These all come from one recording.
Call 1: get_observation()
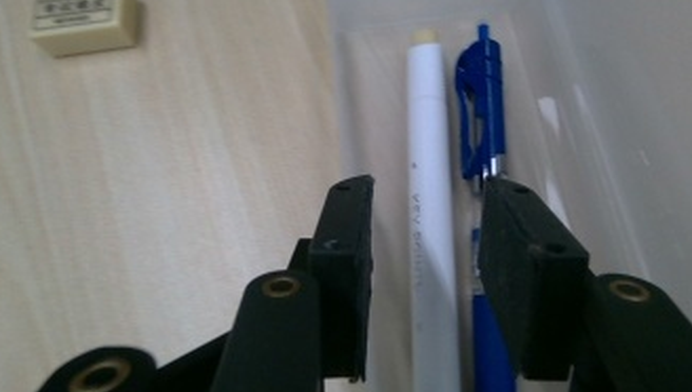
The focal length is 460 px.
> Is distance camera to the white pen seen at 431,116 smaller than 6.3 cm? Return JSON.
{"result": false}
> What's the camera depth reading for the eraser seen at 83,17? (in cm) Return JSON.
{"result_cm": 16.8}
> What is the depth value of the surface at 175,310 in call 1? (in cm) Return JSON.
{"result_cm": 14.4}
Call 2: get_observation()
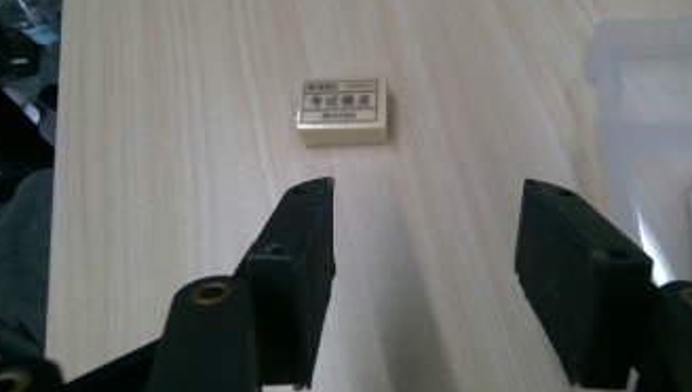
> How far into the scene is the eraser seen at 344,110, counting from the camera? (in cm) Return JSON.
{"result_cm": 16.3}
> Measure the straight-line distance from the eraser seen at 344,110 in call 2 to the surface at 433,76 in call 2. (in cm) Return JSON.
{"result_cm": 4.1}
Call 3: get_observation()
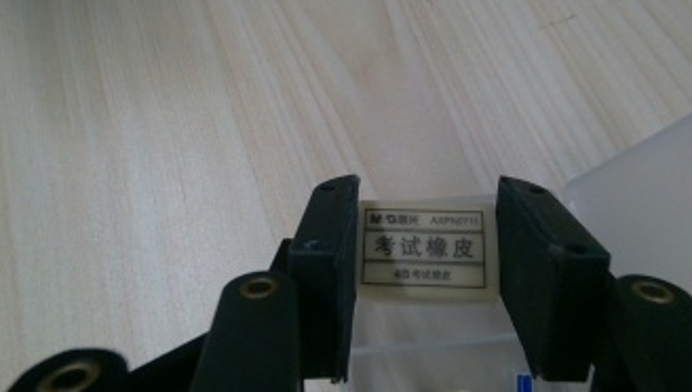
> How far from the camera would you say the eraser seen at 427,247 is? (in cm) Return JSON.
{"result_cm": 9.6}
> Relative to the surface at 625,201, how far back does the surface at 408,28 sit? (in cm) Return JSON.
{"result_cm": 7.2}
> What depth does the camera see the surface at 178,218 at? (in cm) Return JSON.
{"result_cm": 16.5}
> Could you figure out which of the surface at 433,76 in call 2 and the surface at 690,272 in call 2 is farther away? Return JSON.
{"result": "surface at 433,76 in call 2"}
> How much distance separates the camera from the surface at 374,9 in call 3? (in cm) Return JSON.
{"result_cm": 19.3}
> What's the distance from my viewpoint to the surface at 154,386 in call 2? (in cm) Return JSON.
{"result_cm": 5.3}
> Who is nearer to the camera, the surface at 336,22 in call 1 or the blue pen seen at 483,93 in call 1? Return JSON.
{"result": "blue pen seen at 483,93 in call 1"}
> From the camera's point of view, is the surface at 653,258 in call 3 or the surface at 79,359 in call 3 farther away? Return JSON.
{"result": "surface at 653,258 in call 3"}
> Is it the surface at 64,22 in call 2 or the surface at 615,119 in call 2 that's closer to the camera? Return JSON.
{"result": "surface at 615,119 in call 2"}
